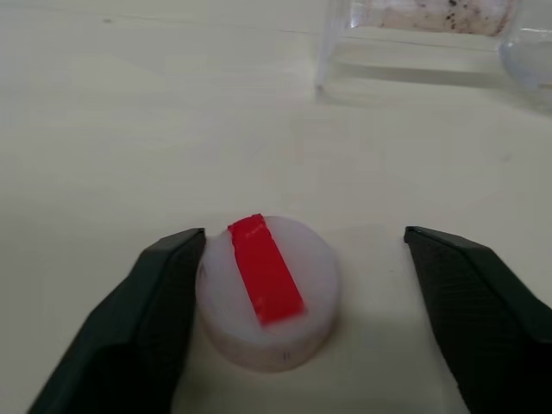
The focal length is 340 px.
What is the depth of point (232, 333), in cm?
8.3
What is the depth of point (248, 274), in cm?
9.2
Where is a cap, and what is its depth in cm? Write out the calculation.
Pixel: (266, 289)
Opposite edges: (259, 369), (274, 216)
Size in pixels = sqrt((274 - 259)^2 + (369 - 216)^2) = 154 px
Physical size ≈ 4.4 cm
Distance from the camera = focal length * physical size / size in pixels = 340 * 4.4 / 154 = 9.7 cm
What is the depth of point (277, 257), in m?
0.095
